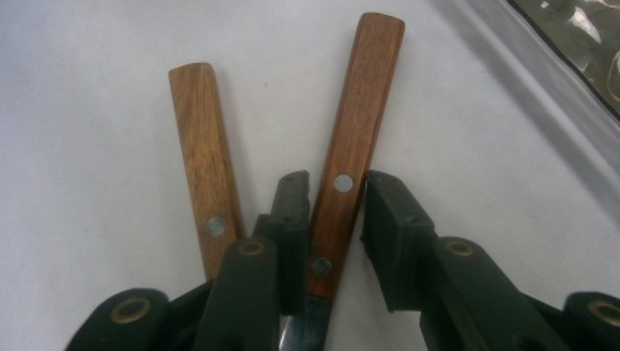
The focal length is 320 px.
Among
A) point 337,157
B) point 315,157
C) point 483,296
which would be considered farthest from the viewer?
point 315,157

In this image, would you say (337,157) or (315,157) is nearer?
(337,157)

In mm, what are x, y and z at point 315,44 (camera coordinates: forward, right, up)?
(125, 2, 52)

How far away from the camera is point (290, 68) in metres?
0.124

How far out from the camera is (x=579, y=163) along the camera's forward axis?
0.111m

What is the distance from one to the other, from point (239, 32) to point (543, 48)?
0.384ft

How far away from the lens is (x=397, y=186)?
85 millimetres

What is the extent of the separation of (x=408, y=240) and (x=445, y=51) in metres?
0.088

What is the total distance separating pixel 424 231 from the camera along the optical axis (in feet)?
0.219

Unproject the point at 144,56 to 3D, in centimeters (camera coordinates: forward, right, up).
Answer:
(12.9, -6.7, 4.9)

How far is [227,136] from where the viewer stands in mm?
120

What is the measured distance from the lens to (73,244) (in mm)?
115

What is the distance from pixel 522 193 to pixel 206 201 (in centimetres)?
10.8

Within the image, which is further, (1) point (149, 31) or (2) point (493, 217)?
(1) point (149, 31)

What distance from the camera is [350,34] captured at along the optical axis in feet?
0.411

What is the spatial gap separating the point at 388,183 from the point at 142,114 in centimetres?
9.8

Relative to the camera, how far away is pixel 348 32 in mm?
125

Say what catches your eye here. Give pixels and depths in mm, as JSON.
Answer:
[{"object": "knife", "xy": [350, 146], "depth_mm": 92}]
